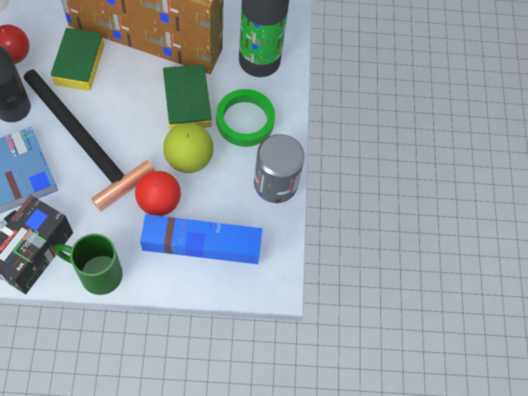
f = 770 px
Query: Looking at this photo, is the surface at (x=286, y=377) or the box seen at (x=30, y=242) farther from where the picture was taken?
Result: It would be the surface at (x=286, y=377).
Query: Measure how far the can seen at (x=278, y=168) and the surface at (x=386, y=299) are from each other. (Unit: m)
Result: It comes to 1.02 m.
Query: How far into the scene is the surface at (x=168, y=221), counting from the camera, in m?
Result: It's about 1.21 m away.
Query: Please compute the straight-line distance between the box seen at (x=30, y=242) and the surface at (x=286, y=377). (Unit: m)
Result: About 1.02 m.
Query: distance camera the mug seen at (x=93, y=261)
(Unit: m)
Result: Roughly 1.21 m.
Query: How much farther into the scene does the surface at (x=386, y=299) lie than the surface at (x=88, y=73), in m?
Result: About 0.78 m.
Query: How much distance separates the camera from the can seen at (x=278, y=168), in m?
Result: Depth: 1.18 m.
